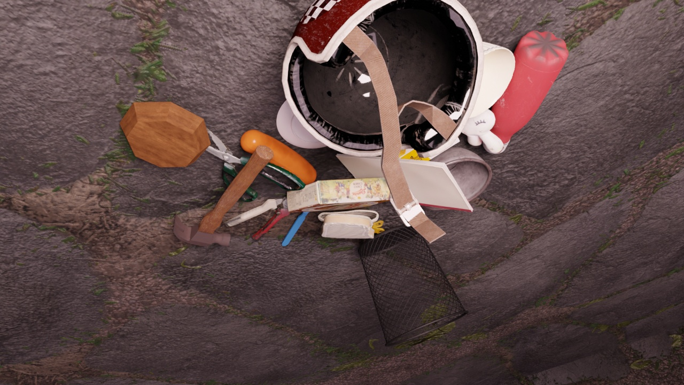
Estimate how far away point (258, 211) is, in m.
0.938
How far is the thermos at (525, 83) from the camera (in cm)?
80.9
